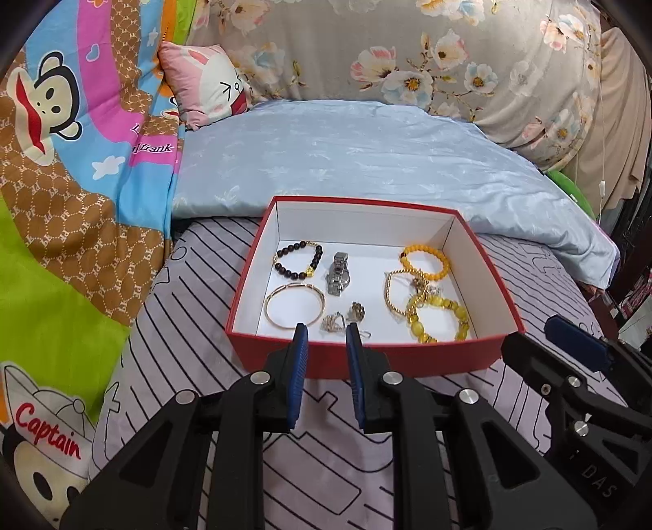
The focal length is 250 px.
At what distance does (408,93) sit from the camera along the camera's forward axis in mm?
841

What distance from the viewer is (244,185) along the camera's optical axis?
34.5 cm

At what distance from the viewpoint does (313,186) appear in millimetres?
351

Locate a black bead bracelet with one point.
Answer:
(300, 261)

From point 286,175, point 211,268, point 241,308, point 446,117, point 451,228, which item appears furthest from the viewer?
point 446,117

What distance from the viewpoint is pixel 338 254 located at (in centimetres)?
28.8

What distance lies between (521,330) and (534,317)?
14.0 cm

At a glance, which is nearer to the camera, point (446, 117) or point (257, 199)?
point (257, 199)

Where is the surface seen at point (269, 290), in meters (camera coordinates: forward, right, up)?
(0.256, -0.059, -0.027)

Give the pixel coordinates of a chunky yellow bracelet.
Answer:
(438, 320)

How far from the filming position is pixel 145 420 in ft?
0.449

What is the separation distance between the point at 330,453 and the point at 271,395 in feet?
0.404

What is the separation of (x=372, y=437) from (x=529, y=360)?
0.128 metres

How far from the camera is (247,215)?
1.084 feet

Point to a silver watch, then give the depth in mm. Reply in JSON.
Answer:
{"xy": [338, 273], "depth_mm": 269}

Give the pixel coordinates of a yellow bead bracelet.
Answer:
(426, 261)

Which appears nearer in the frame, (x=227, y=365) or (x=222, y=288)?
(x=227, y=365)

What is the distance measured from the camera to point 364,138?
57.1 centimetres

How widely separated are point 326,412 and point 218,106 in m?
0.871

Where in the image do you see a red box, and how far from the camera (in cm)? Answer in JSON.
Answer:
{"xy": [421, 360], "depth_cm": 16.3}

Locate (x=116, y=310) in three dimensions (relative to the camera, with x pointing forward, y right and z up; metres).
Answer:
(0.244, -0.279, -0.060)

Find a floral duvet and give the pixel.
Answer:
(408, 53)

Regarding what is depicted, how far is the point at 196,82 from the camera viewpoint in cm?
54.4
